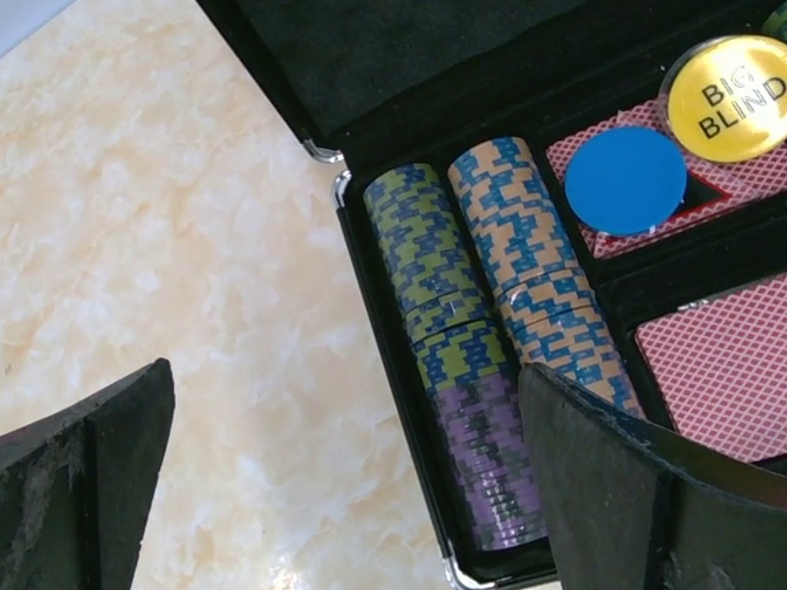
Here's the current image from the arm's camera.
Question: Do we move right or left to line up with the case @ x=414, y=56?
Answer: right

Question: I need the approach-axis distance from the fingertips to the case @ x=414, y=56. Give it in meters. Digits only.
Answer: 0.182

